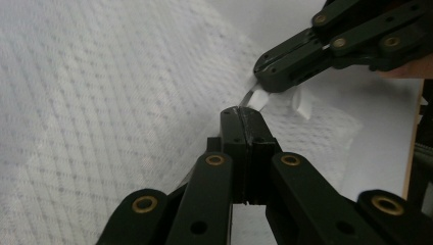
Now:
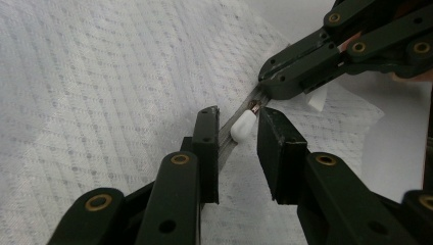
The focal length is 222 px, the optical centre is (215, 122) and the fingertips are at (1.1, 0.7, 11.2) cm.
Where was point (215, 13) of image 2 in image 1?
[201, 33]
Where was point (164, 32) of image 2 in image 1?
[148, 52]
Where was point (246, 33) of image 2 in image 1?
[230, 51]
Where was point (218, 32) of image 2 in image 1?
[203, 50]
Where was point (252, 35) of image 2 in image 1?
[236, 53]
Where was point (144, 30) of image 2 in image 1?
[129, 50]
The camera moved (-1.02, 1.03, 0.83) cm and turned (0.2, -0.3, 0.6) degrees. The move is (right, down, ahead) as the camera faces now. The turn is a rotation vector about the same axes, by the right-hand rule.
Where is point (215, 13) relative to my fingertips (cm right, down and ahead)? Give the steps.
Same point in image 1: (201, 33)
Lens distortion: small
With the camera's turn undone = (201, 33) rotated by (-0.2, 0.3, -0.6) degrees = (201, 34)
Shift in y = 34 - 13 = 21 px
Pixels from centre = 34 - 122 = -88 px
Depth = (focal length · move down - pixels from centre · move ahead) / shift = (222 · 1.03 - (-88) · 0.83) / 21 = (228.66 - (-73.04)) / 21 = 301.7 / 21 = 14.4 cm
Right of the camera = (x - centre x) · depth / focal length = (215 - 215) · 14.4 / 222 = 0.0 cm
Down from the camera = (y - centre y) · depth / focal length = (13 - 122) · 14.4 / 222 = -7.1 cm
From the fingertips = (right, down, depth) - fingertips = (0.0, -7.1, 14.4) - (1.1, 0.7, 11.2) = (-1.1, -7.8, 3.2) cm
Between the fingers? no
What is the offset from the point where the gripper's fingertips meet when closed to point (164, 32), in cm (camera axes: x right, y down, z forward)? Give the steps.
Same point in image 1: (148, 52)
Lens distortion: small
With the camera's turn undone = (148, 52) rotated by (-0.2, 0.3, -0.6) degrees = (149, 54)
Shift in y = 54 - 32 = 22 px
Pixels from centre = 54 - 122 = -68 px
Depth = (focal length · move down - pixels from centre · move ahead) / shift = (222 · 1.03 - (-68) · 0.83) / 22 = (228.66 - (-56.44)) / 22 = 285.1 / 22 = 13.0 cm
Right of the camera = (x - centre x) · depth / focal length = (164 - 215) · 13.0 / 222 = -3.0 cm
Down from the camera = (y - centre y) · depth / focal length = (32 - 122) · 13.0 / 222 = -5.3 cm
From the fingertips = (right, down, depth) - fingertips = (-3.0, -5.3, 13.0) - (1.1, 0.7, 11.2) = (-4.1, -6.0, 1.8) cm
Between the fingers? no
